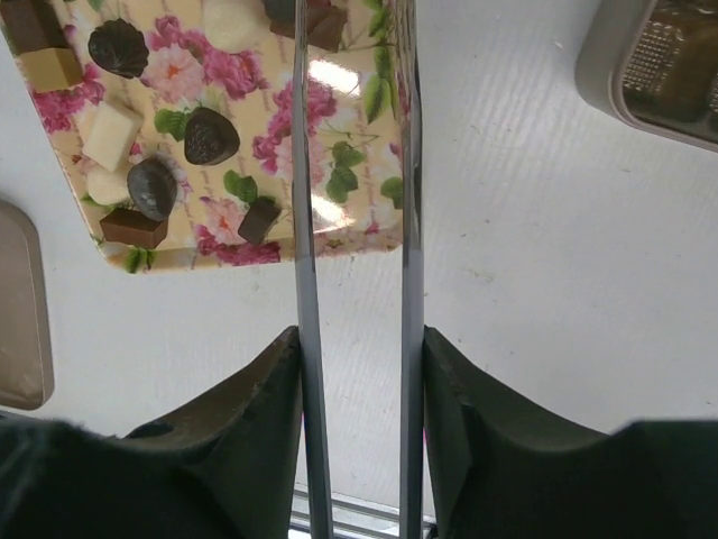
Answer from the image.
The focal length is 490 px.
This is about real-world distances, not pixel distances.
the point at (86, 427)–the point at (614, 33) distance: 47.9 centimetres
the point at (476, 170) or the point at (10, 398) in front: The point at (476, 170)
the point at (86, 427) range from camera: 42.6 centimetres
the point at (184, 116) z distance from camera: 28.3 centimetres
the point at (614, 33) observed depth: 20.8 centimetres
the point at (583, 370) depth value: 33.0 centimetres
